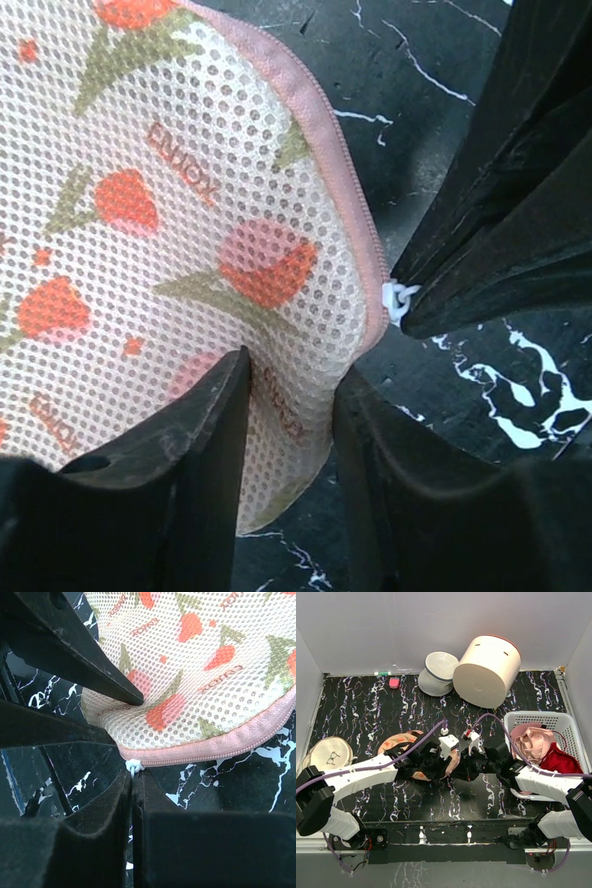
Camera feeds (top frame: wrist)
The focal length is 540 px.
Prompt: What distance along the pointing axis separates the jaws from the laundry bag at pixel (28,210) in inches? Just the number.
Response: 1.3

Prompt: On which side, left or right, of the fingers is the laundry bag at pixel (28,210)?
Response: left

